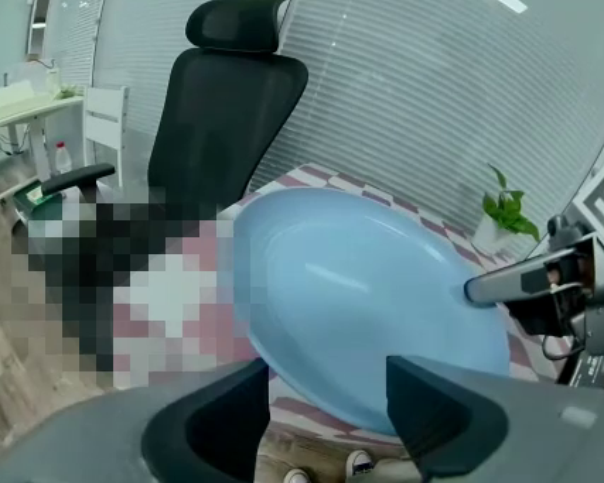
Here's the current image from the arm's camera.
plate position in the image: x=357, y=294
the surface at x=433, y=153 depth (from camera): 54.8 cm.
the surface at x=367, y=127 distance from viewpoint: 58.6 cm.
